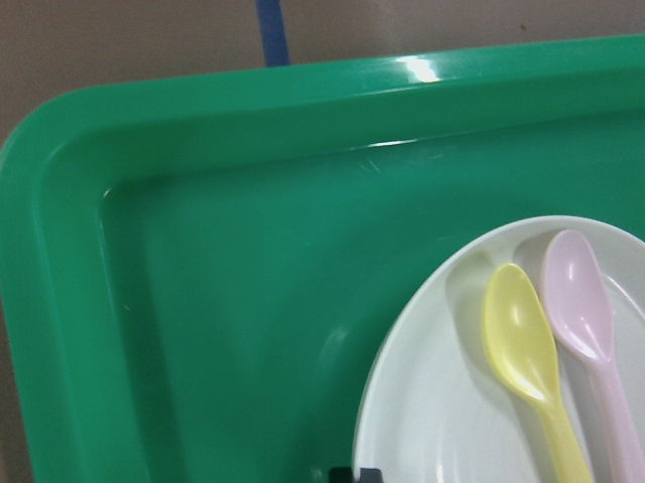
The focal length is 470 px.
How much distance lies between the surface at column 522, row 334 and the surface at column 74, row 40, point to point? No need to be exact. Tell me briefly. Approximately 20 centimeters.
Depth of the surface at column 522, row 334 from the viewer? No need to be exact. Tell me briefly. Maybe 18 centimeters.
I'd like to know the distance between the surface at column 605, row 78 and the surface at column 454, row 250. No need to be exact. Tell me briefly. 9 centimeters or so.
I need to know: is the surface at column 83, row 419 nearer the camera than the surface at column 605, row 78 is? yes
In this picture, how far from the camera is the surface at column 454, row 250? No need to be exact. Tell me briefly. Somewhere near 20 centimeters.
